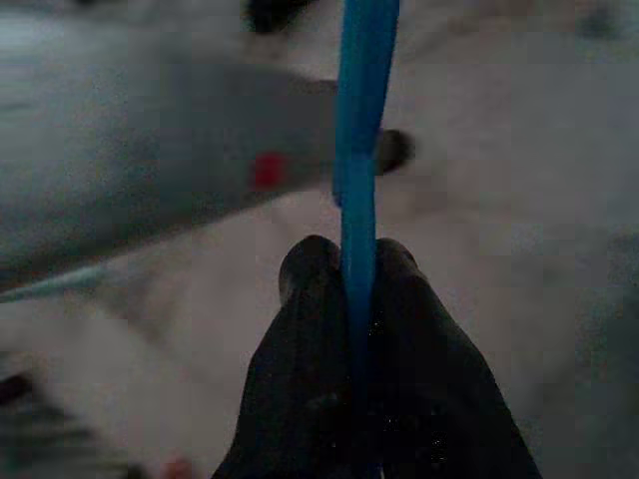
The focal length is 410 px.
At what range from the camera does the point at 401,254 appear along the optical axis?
8.1 centimetres

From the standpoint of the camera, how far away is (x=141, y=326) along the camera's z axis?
0.847 m

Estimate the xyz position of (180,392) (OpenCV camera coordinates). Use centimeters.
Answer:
(-29.5, 33.0, 84.7)

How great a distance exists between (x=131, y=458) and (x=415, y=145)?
2.988ft

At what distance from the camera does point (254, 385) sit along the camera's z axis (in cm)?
6.2

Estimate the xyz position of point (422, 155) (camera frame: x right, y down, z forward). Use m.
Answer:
(0.156, -0.124, 0.612)

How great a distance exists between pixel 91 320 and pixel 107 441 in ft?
0.946

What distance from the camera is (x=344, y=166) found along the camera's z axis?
8.0 cm

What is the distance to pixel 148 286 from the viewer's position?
0.834 meters

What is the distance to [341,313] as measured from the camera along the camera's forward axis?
68mm

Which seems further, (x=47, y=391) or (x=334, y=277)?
(x=47, y=391)

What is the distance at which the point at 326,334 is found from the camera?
6.3 cm

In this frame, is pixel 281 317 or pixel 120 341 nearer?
pixel 281 317

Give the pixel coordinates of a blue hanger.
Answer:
(364,100)

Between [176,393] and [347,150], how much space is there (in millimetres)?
900

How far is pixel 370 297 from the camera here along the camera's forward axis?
0.072 metres

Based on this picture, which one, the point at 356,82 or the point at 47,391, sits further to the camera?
the point at 47,391

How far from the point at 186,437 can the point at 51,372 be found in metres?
0.344
